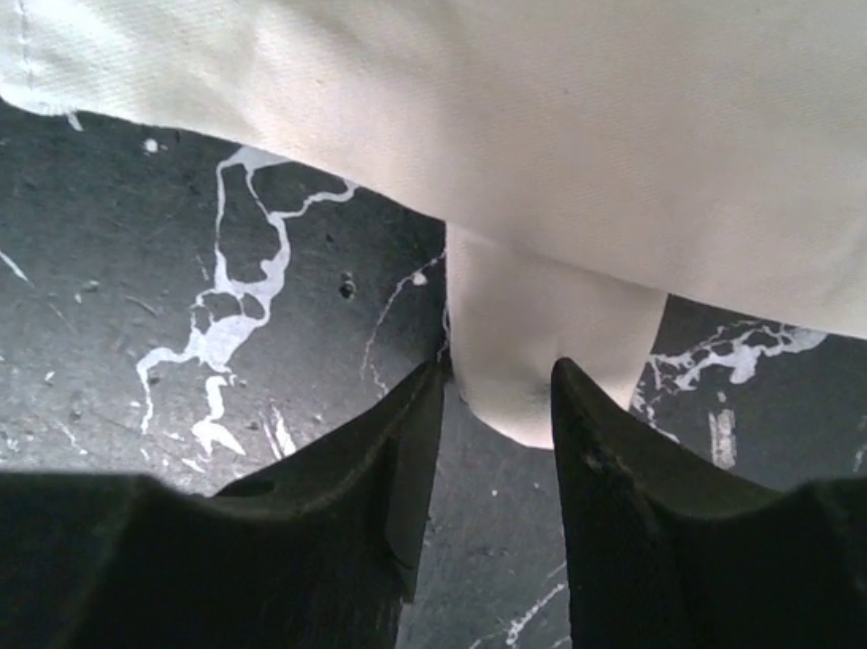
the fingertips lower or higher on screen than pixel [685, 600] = higher
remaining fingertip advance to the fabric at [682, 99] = 3.1 cm
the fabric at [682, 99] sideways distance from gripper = 3.8 cm to the right
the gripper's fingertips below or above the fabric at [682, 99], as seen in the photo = below
